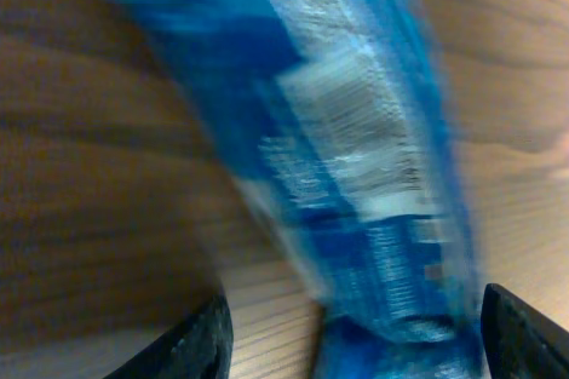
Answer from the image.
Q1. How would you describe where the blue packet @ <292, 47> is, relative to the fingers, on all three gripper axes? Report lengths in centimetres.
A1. left: 1.0; up: 6.3; forward: 0.7

